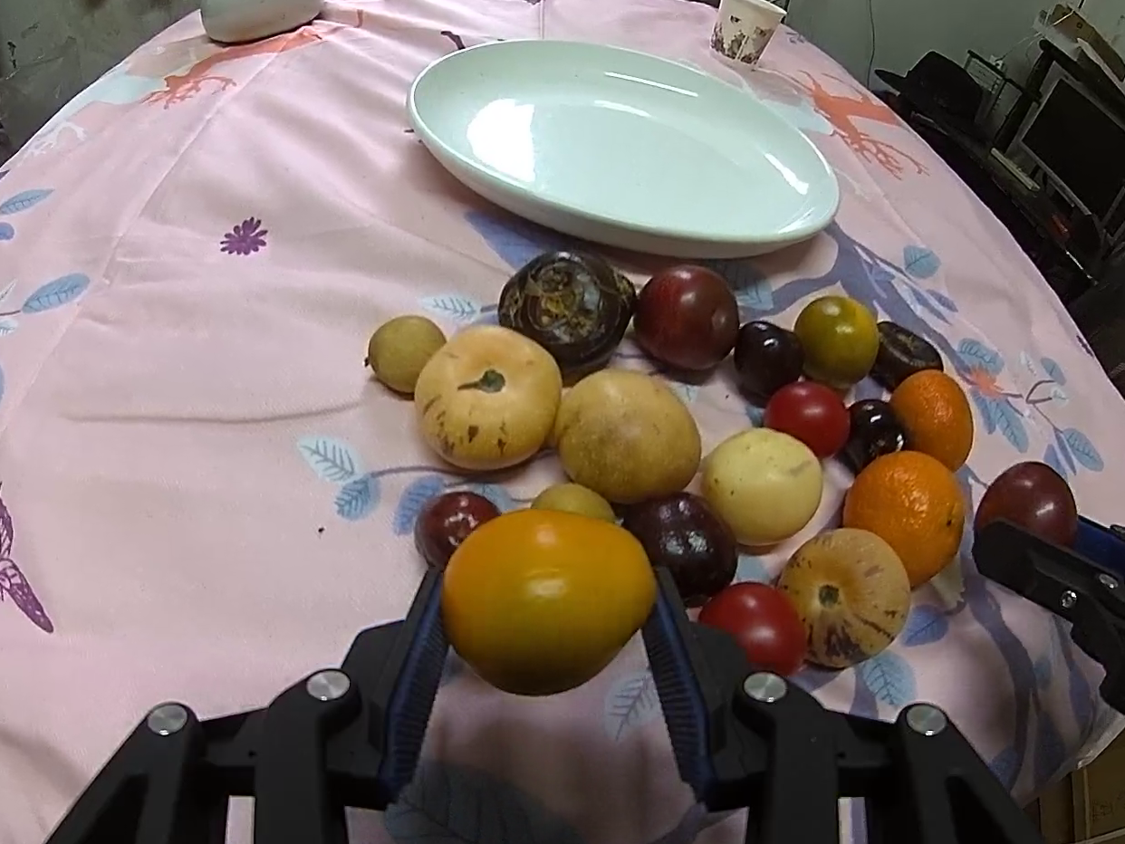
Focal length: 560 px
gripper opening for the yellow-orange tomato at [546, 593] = 0.035 metres
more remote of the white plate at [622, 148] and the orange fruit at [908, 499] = the white plate
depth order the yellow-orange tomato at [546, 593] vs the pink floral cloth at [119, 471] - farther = the pink floral cloth
